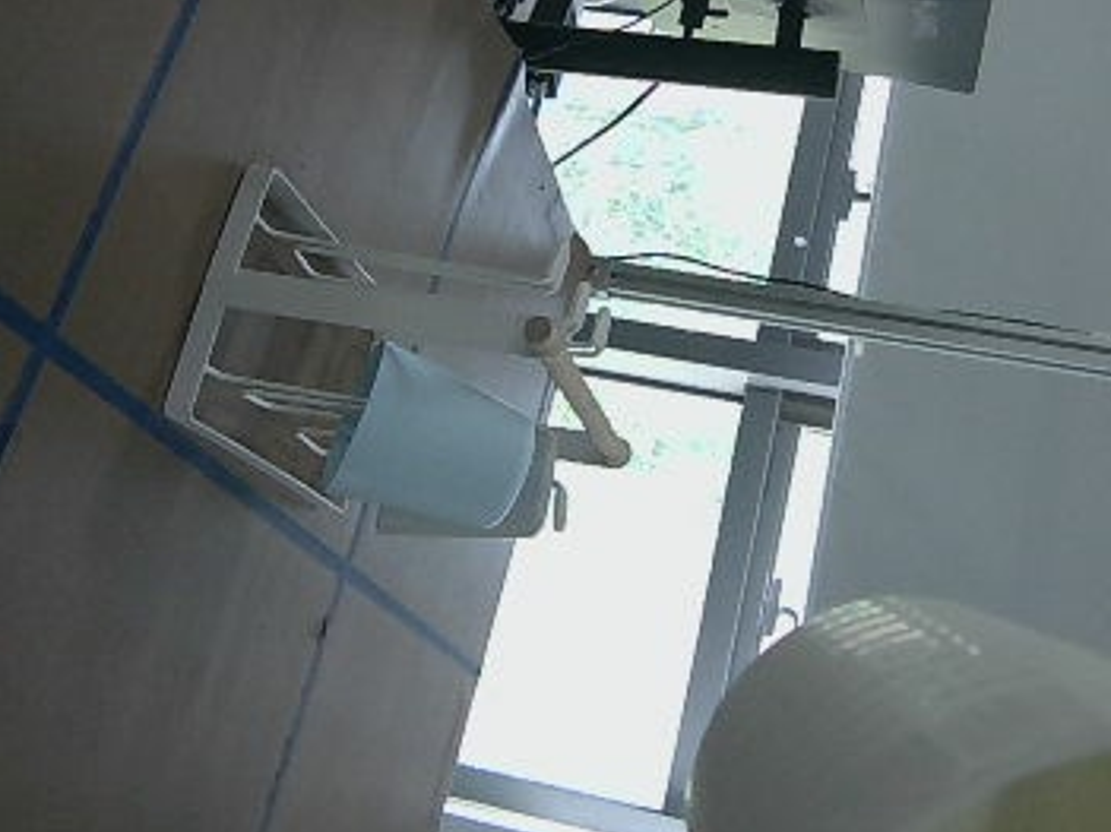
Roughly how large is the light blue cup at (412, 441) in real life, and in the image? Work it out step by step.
Real size ≈ 8.7 cm
Edge pixels: (353, 415), (520, 491)
Apparent size = √((520 - 353)² + (491 - 415)²) = 183 px
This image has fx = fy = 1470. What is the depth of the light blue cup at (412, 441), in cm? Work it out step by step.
Distance = focal length × real size / apparent size = 1470 × 8.7 / 183 = 69.9 cm
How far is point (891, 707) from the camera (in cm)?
22.9
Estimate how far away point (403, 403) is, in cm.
66.6
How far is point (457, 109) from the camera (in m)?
1.016
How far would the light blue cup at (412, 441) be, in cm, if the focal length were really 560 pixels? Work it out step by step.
Distance = focal length × real size / apparent size = 560 × 8.7 / 183 = 26.6 cm
